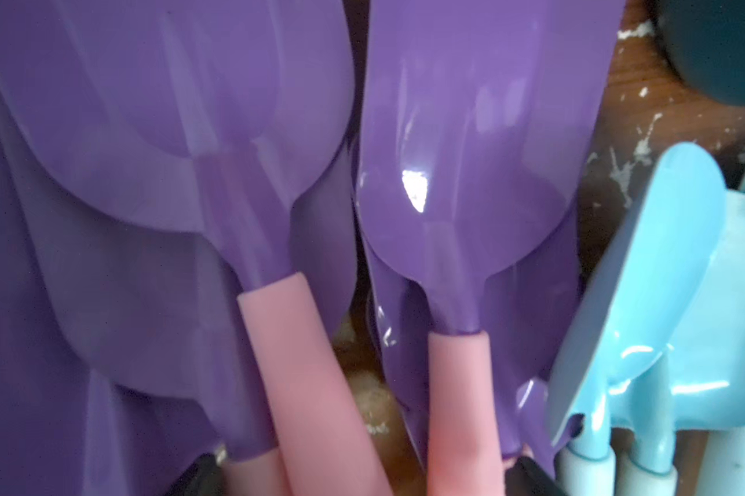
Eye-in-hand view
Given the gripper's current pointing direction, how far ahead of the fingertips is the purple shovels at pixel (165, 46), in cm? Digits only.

3.5

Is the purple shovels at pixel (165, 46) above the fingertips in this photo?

yes

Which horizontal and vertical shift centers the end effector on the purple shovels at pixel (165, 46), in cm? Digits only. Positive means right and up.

(-4.5, 8.2)

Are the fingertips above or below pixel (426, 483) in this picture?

above

